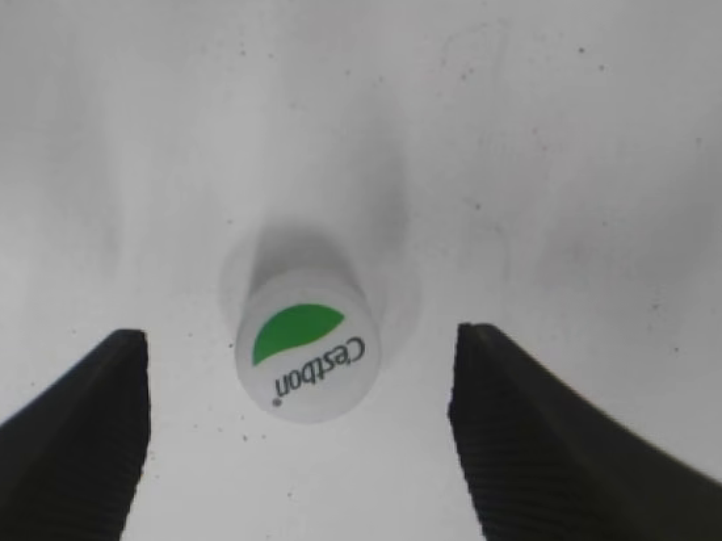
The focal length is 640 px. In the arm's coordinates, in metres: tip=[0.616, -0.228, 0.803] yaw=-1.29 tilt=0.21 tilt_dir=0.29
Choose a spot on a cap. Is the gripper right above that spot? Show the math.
Cap: pixel (306, 355)
Spot straight below the gripper: (304, 355)
Offset right in the image ~ 0.000 m
Offset up in the image ~ 0.000 m
Image right, in the arm's axes = (cos(yaw), sin(yaw)) = (cos(-1.29), sin(-1.29)) = (0.277, -0.961)
Image up, in the arm's axes = (-sin(yaw), cos(yaw)) = (0.961, 0.277)
Move = offset right * image right + offset up * image up = 0.000 * (0.277, -0.961) + 0.000 * (0.961, 0.277) = (0.000, 0.000) m
Target = tip + move = (0.616, -0.228) + (0.000, 0.000) = (0.616, -0.228) m
Length of the move = sqrt(0.000**2 + 0.000**2) = 0.000 m
Lined up (within 0.02 m)? 0.000 < 0.02, so yes
